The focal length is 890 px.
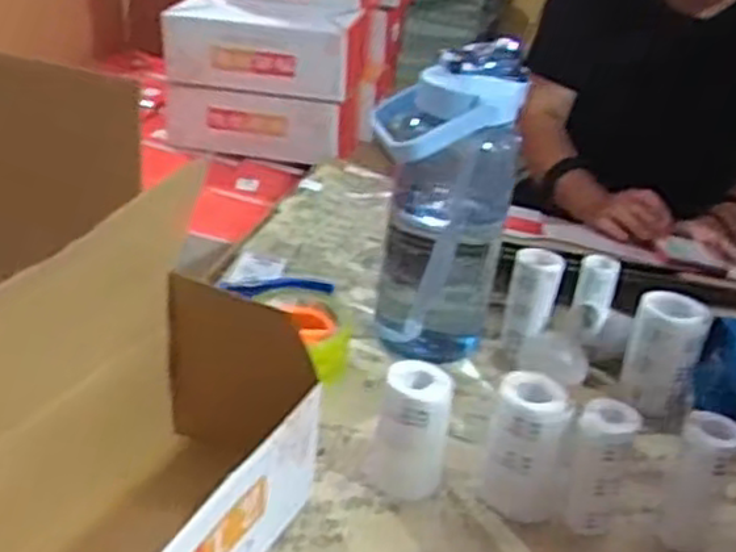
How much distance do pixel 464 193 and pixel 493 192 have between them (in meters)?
0.027

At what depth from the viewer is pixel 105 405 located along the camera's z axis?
0.625m

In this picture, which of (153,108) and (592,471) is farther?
(153,108)

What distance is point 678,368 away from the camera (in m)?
0.825

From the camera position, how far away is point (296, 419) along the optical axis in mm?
607

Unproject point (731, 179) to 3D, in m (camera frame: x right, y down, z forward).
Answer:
(0.578, -0.154, 1.423)

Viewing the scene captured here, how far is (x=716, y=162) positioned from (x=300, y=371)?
98.1 cm

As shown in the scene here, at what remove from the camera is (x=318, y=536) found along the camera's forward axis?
648mm

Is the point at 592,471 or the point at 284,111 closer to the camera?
the point at 592,471

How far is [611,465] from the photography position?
0.656m

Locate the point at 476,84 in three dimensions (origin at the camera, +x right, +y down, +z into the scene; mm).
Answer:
(93, -164, 765)

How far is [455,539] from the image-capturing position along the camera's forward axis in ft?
2.174

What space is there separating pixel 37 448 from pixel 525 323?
0.506 metres

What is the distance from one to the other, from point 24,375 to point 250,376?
16.6 cm

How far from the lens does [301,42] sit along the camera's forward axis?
143.6 centimetres

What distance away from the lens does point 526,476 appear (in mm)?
676

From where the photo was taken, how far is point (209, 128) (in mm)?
1560

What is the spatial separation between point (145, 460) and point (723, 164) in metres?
1.076

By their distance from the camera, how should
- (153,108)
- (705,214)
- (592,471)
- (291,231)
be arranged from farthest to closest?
(153,108), (705,214), (291,231), (592,471)

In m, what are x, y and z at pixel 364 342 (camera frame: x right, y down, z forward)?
(-0.003, 0.067, 0.902)

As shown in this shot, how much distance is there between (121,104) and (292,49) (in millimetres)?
669

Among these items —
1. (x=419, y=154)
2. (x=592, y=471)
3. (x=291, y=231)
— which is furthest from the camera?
(x=291, y=231)

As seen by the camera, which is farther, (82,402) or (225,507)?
(82,402)
